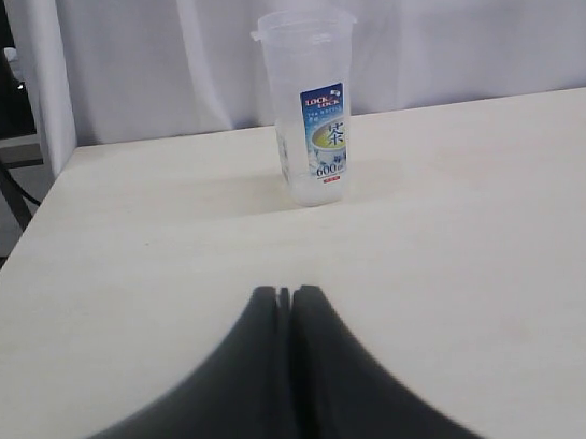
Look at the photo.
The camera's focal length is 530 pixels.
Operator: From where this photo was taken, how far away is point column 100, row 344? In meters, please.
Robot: 0.385 meters
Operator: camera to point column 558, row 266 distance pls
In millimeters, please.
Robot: 405 millimeters
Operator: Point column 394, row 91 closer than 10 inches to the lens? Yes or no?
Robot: no
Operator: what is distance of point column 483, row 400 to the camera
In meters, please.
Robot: 0.315 meters
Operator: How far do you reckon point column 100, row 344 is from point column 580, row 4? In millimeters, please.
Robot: 648 millimeters
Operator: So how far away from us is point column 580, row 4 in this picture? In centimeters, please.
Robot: 63.8 centimeters
